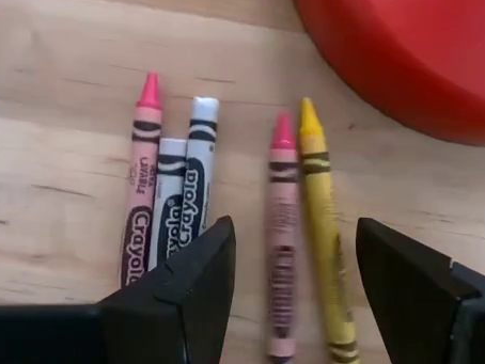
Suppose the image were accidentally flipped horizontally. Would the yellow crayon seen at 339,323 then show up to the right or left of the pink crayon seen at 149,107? Left
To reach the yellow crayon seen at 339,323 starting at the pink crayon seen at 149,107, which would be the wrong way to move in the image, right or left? Left
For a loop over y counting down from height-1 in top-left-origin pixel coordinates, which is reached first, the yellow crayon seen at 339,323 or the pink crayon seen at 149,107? The yellow crayon
